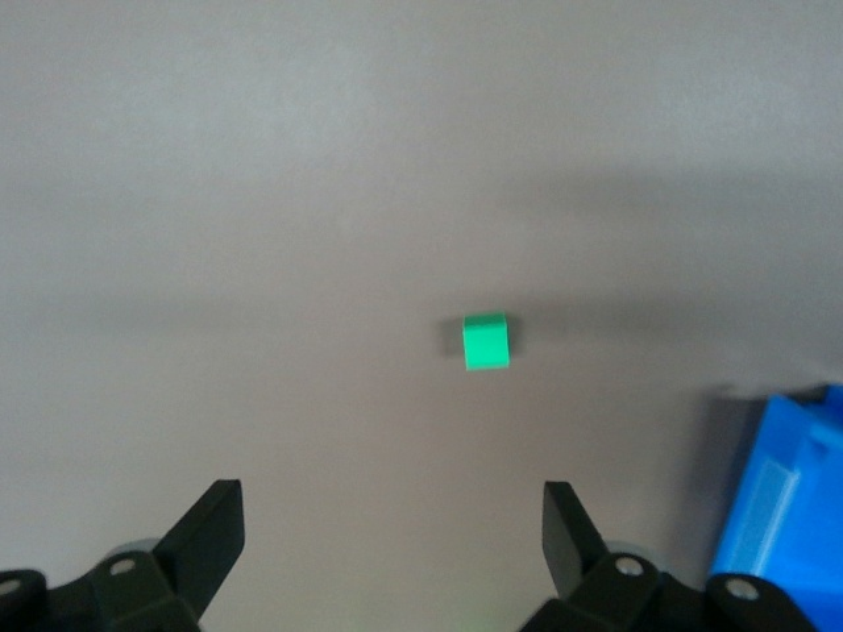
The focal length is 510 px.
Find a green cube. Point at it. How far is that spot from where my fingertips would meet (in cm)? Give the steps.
Where the fingertips would meet: pixel (393, 514), depth ≈ 16.4 cm
Green cube: pixel (484, 336), depth ≈ 41.7 cm
Ahead = object depth − fingertip depth = 41.7 − 16.4 = 25.3 cm
Right of the fingertips ≈ 5.8 cm
Down from the fingertips ≈ -5.0 cm
Straight-line distance = √(ahead² + right² + down²) = √(25.3² + 5.8² + (-5.0)²) = 26.4 cm
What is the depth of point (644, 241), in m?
0.412
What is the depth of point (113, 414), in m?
0.498
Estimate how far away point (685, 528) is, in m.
0.492
